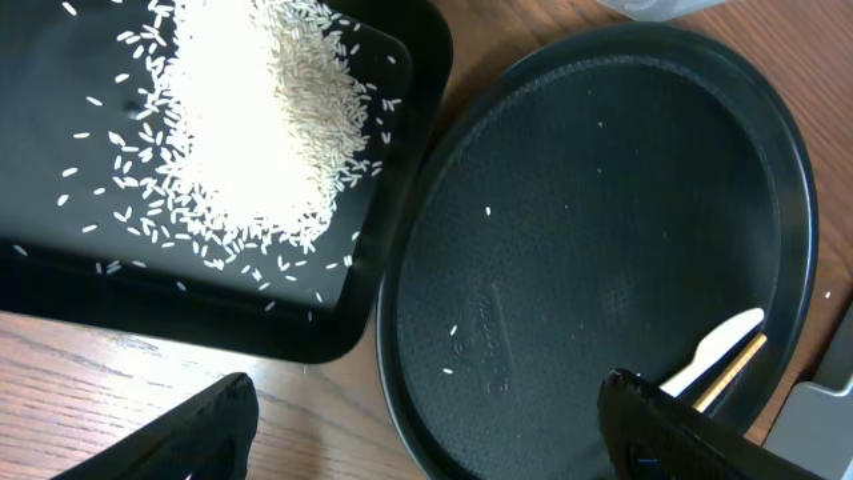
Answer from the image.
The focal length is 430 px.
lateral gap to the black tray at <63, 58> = Left by 6.6 in
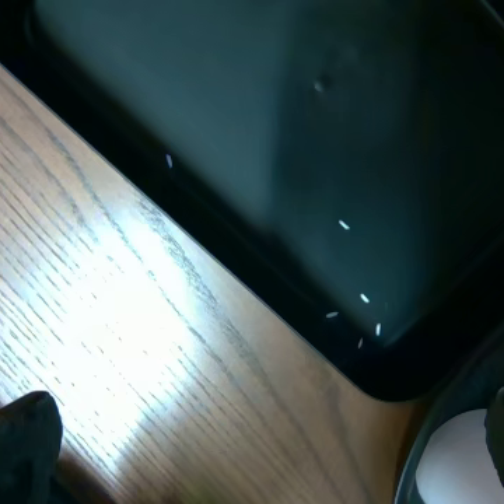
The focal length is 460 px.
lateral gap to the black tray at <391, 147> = Right by 2.3 in
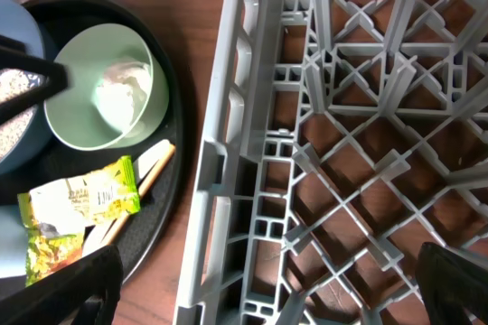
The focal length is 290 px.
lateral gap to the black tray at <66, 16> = Left by 9.5 in
